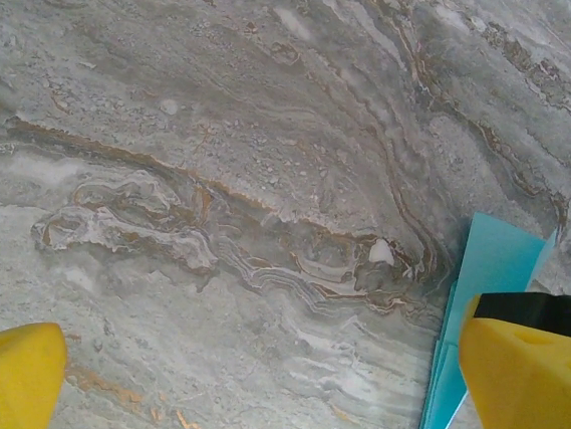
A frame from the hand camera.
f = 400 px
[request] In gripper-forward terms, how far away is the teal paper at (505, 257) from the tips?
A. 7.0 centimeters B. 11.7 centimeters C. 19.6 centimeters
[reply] C.
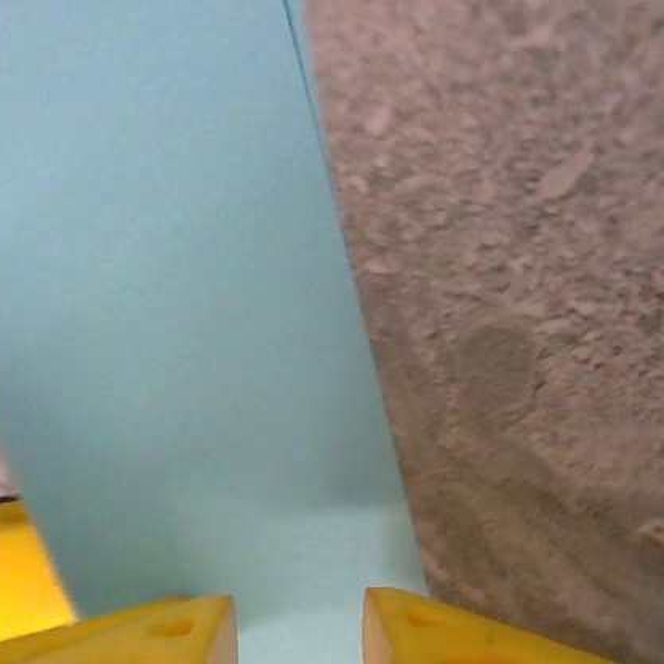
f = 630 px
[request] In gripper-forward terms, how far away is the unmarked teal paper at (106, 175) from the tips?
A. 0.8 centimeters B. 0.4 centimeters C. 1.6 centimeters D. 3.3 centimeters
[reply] D.
